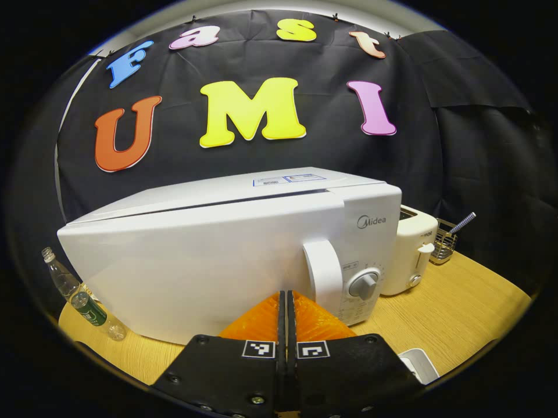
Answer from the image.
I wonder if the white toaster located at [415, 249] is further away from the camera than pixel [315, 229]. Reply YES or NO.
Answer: YES
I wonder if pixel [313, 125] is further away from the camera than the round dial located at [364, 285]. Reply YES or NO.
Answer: YES
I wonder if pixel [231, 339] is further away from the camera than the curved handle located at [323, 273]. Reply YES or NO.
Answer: NO
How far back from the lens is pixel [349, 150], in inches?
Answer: around 23.1 inches
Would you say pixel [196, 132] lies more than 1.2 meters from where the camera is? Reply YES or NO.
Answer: NO
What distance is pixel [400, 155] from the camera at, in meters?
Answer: around 0.594 meters
